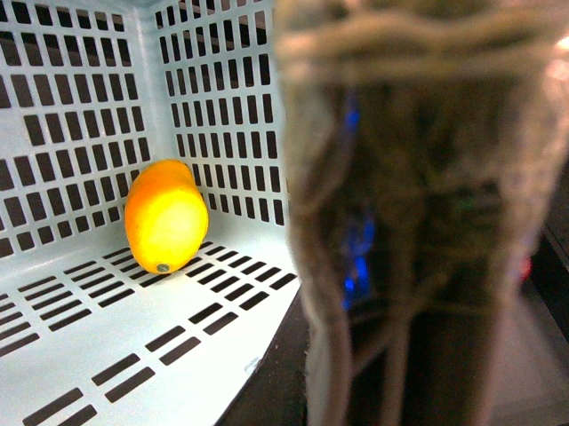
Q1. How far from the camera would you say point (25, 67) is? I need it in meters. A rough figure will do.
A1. 0.26 m.

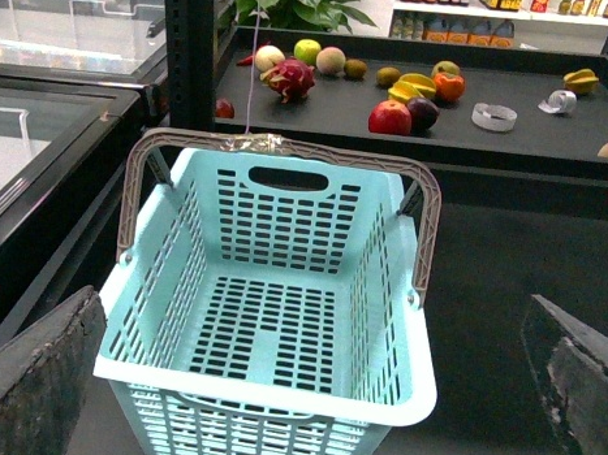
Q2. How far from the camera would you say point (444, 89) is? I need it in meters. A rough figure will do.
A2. 1.42 m.

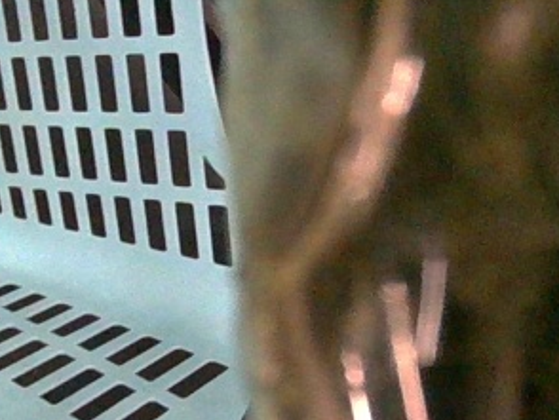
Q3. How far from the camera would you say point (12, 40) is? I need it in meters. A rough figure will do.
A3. 0.32 m.

